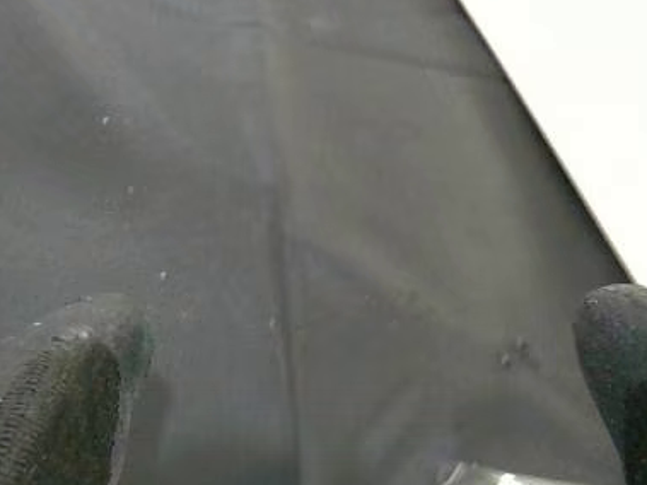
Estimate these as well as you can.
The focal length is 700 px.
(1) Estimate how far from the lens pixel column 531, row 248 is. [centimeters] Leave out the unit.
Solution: 24.4
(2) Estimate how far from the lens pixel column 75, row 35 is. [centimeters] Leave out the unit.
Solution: 27.0
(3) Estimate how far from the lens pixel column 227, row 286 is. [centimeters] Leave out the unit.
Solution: 19.8
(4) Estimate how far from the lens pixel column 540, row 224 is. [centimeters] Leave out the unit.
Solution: 25.5
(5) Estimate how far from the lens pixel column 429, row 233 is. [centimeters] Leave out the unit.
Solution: 23.4
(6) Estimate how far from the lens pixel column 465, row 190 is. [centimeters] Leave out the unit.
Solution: 25.7
